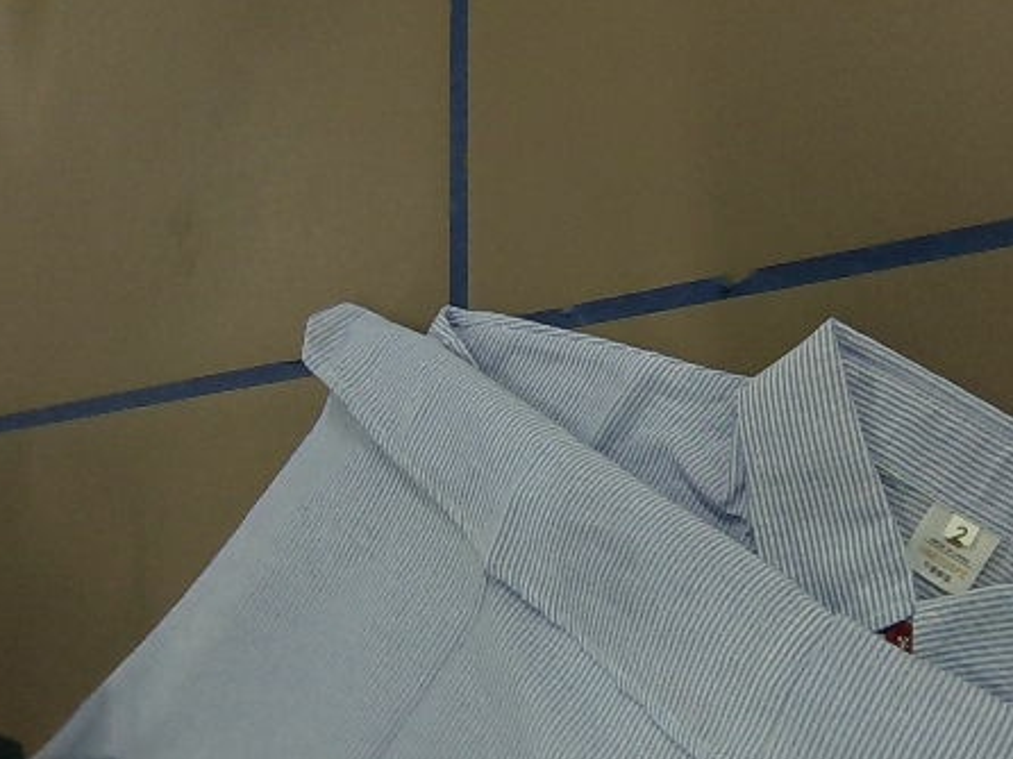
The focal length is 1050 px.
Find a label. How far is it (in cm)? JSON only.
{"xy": [950, 546], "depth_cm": 33.5}
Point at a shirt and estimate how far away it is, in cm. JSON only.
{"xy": [530, 751], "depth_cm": 38.7}
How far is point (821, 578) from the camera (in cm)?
34.9
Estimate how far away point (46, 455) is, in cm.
55.9
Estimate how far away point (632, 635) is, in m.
0.372
